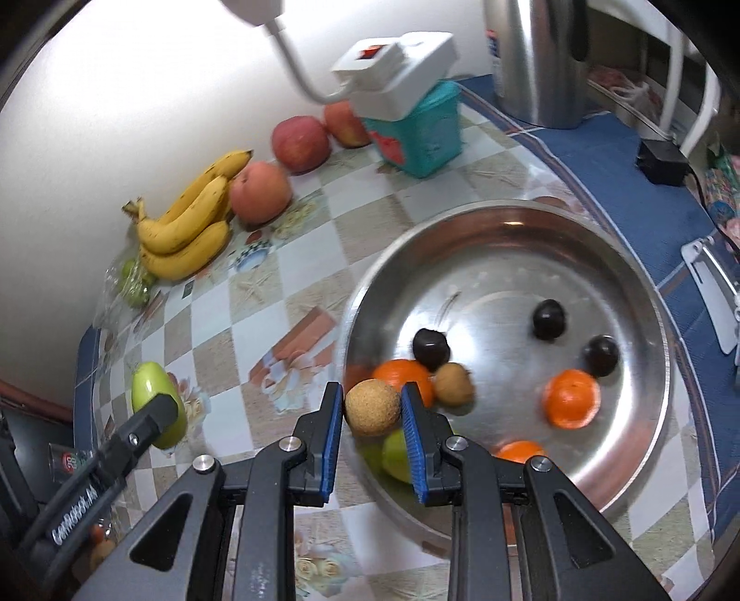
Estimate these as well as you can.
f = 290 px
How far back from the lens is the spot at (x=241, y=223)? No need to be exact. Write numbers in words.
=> three hundred twenty-seven millimetres
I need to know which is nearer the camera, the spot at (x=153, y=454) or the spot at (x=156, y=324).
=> the spot at (x=153, y=454)
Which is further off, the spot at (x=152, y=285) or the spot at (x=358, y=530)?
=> the spot at (x=152, y=285)
